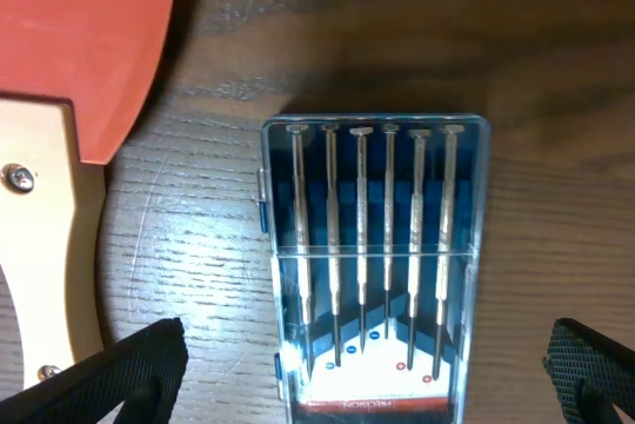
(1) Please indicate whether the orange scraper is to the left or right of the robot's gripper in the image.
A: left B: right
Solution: A: left
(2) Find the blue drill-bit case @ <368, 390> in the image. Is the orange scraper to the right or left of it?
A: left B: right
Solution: A: left
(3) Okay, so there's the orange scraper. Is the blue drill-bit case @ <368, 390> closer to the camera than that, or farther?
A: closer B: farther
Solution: B: farther
